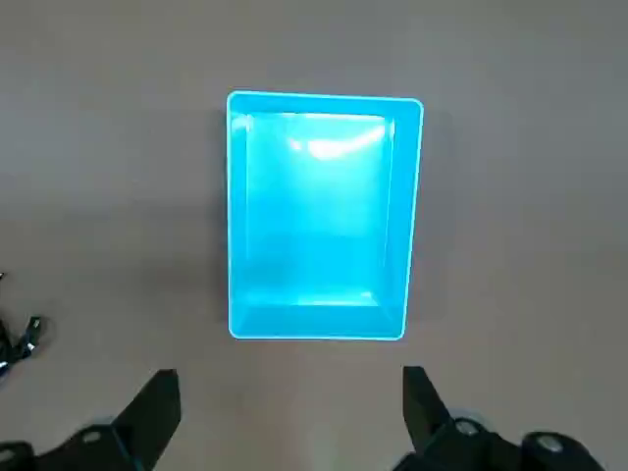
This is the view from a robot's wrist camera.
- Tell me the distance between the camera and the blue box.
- 58.2 cm
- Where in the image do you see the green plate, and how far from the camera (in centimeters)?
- No green plate in this image
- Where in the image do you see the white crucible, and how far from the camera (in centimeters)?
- Not in this picture
